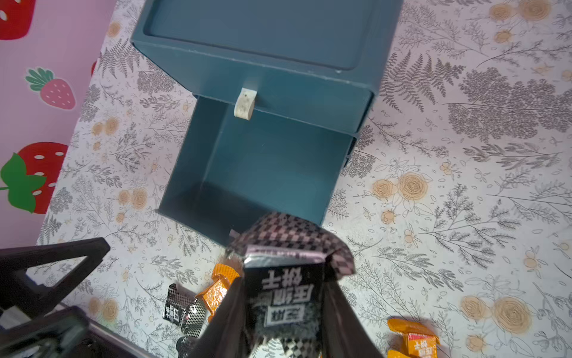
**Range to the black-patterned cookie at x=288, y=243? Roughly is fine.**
approx. 3 in

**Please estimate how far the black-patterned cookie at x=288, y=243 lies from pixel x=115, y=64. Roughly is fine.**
approx. 25 in

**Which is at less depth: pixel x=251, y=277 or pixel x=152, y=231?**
pixel x=251, y=277

